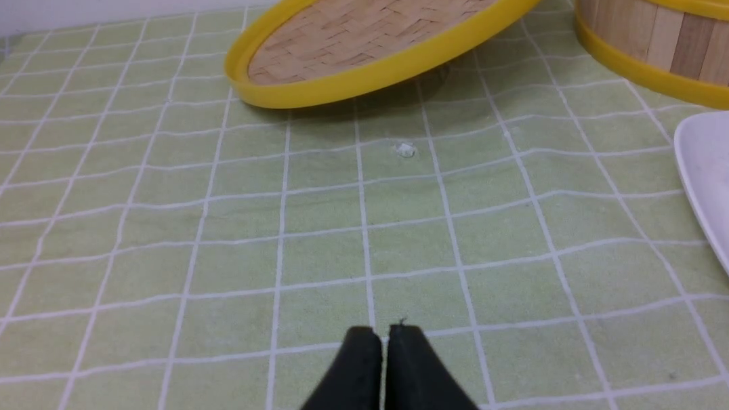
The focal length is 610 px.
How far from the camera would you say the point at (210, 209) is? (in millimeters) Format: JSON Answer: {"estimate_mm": 362}
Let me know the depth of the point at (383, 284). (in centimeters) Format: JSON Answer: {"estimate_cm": 30.6}
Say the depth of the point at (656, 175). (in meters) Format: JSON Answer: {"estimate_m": 0.349}
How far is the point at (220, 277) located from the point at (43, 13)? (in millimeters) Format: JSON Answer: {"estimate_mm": 385}
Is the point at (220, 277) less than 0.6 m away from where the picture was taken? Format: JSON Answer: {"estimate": true}
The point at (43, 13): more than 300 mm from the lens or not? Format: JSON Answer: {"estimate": true}
